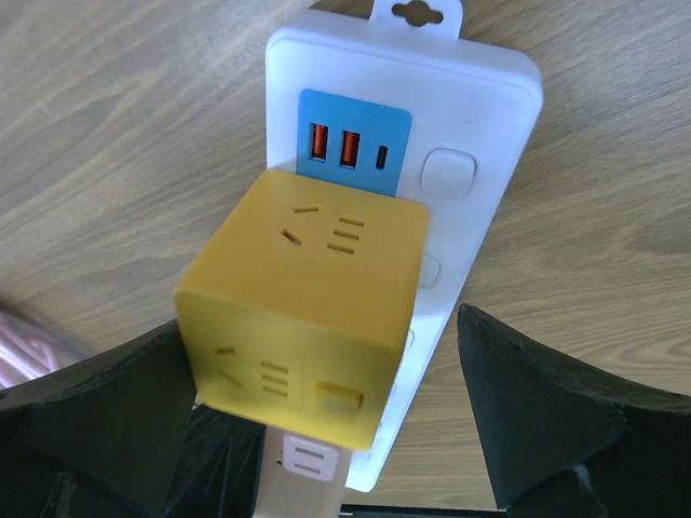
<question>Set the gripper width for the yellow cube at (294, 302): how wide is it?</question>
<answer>Approximately 2.2 inches.</answer>
